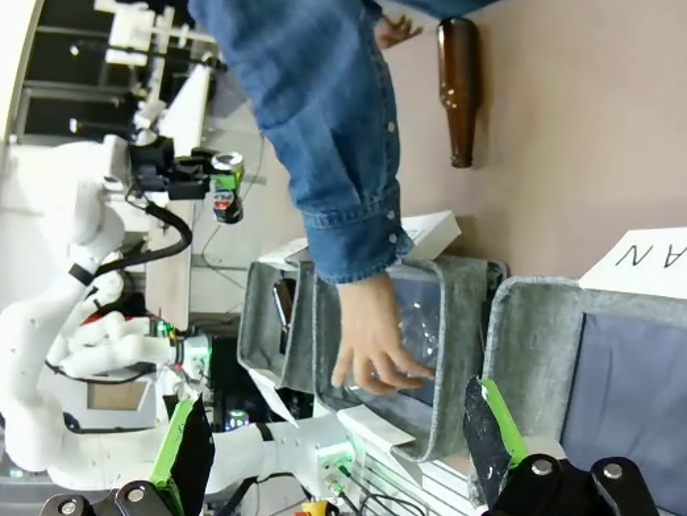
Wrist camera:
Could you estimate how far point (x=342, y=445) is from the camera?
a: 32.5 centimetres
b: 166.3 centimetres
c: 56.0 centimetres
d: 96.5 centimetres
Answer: d
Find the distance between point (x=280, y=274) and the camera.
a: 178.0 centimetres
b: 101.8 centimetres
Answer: b
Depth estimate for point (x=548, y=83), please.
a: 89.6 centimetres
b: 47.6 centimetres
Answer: b
